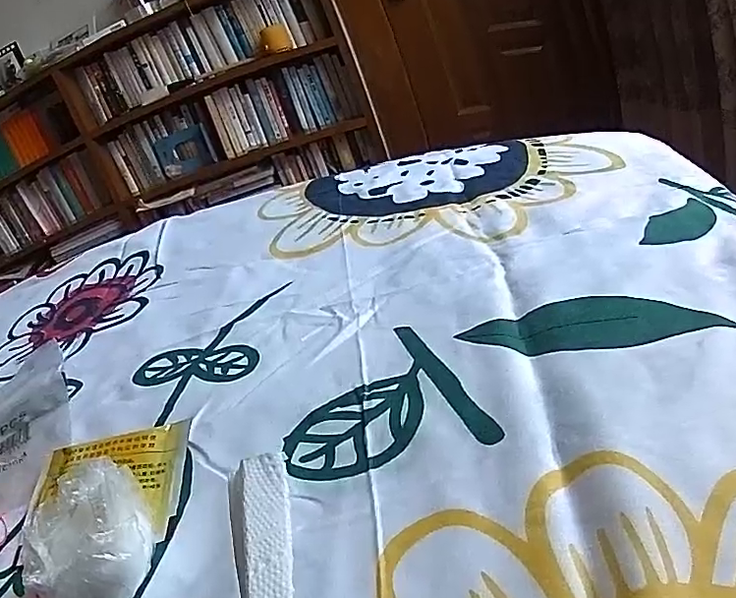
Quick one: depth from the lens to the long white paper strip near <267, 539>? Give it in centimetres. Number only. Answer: 11.5
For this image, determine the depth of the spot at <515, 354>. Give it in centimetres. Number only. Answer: 21.5
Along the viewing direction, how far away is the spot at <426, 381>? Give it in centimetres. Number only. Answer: 21.5
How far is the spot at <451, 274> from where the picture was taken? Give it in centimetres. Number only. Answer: 28.0
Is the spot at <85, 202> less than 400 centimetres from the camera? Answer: yep
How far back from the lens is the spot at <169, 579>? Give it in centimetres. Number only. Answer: 16.2
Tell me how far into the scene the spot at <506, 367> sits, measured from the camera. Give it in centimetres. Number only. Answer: 21.0
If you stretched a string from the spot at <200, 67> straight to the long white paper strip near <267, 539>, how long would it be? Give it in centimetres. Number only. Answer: 178.4
